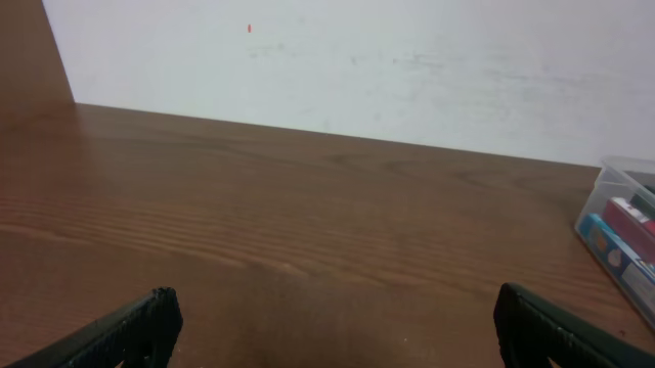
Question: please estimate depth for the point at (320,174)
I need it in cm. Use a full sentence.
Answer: The depth of the point at (320,174) is 49.6 centimeters.

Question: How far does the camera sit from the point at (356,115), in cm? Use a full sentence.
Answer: The distance from the camera to the point at (356,115) is 60.1 centimeters.

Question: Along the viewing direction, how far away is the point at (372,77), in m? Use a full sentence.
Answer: The range from the camera to the point at (372,77) is 0.564 meters.

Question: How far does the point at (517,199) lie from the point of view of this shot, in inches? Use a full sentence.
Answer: The estimated depth of the point at (517,199) from the camera is 18.9 inches.

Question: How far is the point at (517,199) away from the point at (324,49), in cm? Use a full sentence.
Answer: The distance from the point at (517,199) to the point at (324,49) is 38.2 centimeters.

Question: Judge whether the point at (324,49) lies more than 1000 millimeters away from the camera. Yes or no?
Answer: no

